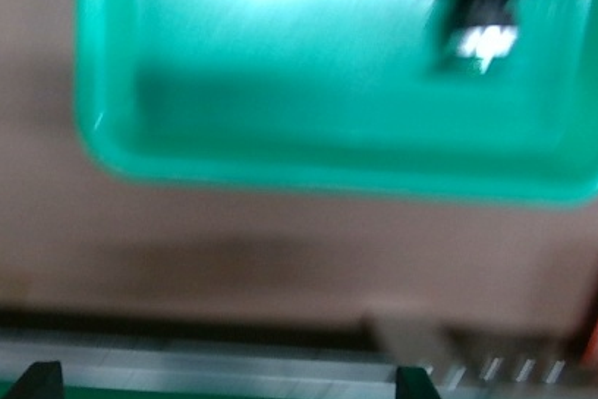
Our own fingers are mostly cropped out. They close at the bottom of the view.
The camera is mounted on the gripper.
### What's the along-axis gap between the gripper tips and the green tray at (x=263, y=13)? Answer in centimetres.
About 11 centimetres

